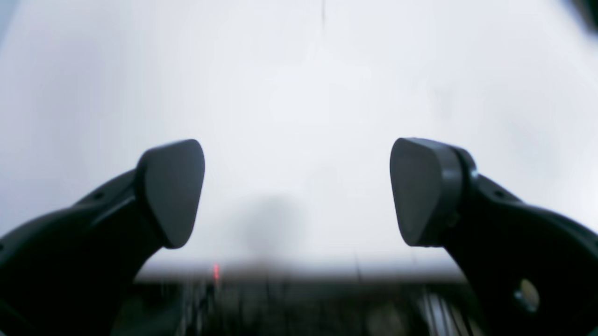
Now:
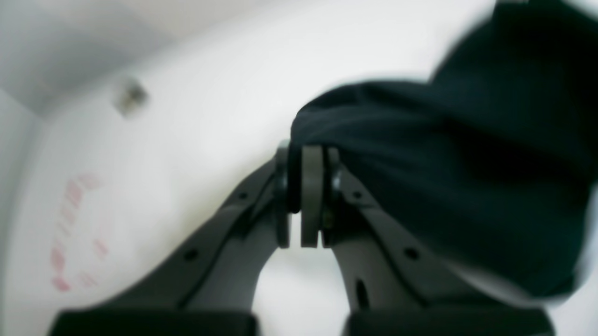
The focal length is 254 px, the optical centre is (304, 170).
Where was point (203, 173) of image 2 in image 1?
out of view
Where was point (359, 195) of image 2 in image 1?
on the gripper
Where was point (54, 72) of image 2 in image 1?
out of view
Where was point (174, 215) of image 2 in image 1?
out of view
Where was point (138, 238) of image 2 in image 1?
out of view
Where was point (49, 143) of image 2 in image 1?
out of view
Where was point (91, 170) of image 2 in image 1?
out of view
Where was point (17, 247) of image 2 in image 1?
out of view
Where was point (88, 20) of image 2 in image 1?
out of view
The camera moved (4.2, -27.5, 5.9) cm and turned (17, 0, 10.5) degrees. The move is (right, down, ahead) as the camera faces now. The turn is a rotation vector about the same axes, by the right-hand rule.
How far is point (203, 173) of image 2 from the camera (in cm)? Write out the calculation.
Match in image 1: out of view, so can't triangulate
Depth by eye ≈ 33.3 cm
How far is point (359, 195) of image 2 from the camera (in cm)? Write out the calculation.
Match in image 1: it moves with the camera, so can't triangulate
Depth by eye ≈ 8.7 cm
